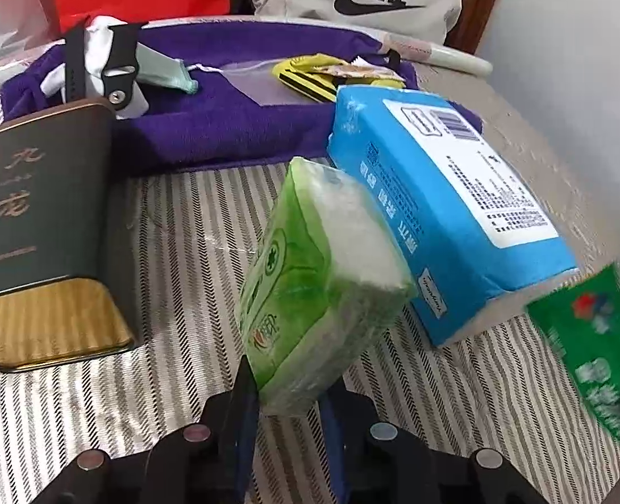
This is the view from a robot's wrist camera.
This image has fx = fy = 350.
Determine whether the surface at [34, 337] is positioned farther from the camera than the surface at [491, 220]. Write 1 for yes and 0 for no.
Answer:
0
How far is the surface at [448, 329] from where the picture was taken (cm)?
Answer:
15.0 cm from the camera.
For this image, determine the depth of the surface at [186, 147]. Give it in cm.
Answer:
Depth: 19.3 cm.
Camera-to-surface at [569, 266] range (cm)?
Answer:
Looks like 14.7 cm.
